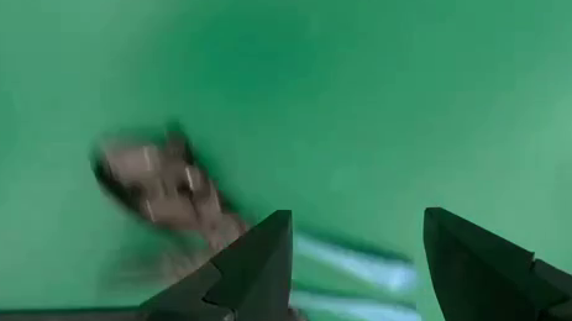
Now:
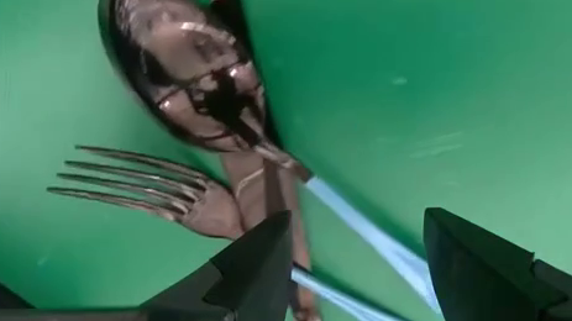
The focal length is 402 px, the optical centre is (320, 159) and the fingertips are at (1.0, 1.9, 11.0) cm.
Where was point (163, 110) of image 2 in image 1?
[149, 214]
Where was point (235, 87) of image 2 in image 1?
[191, 189]
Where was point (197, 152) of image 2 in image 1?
[183, 236]
